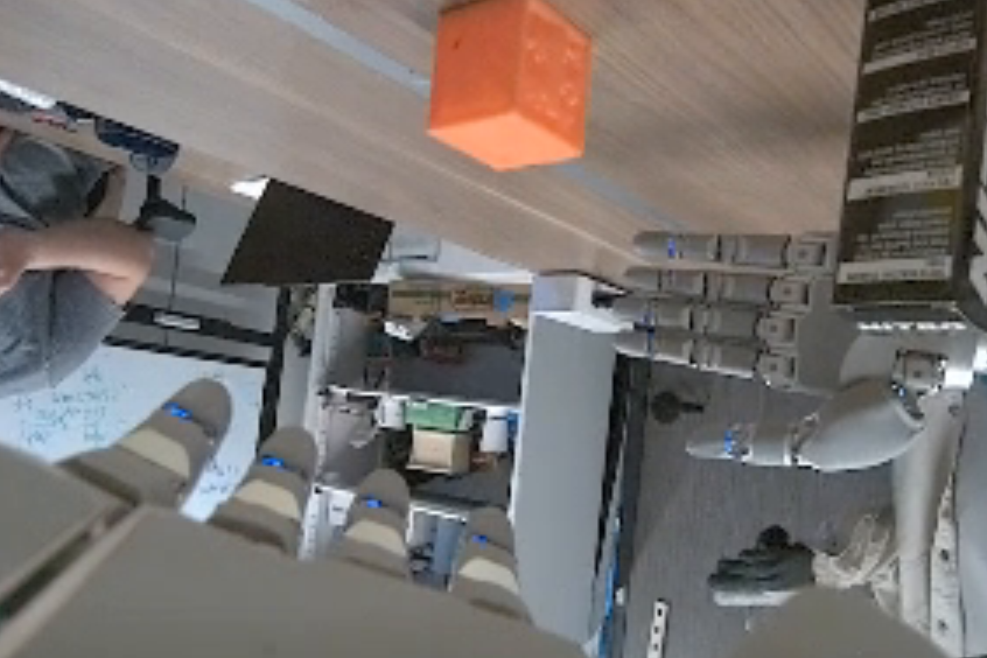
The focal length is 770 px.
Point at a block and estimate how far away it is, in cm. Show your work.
Position in the image: (509, 78)
Endpoints: (432, 72), (589, 84)
Size in pixels = √((589 − 432)² + (84 − 72)²) = 157 px
Physical size ≈ 7.4 cm
Depth = focal length × physical size ÷ size in pixels = 770 × 7.4 ÷ 157 = 36.3 cm
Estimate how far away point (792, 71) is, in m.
0.387
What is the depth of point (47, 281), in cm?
137.1
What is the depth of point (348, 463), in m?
2.632
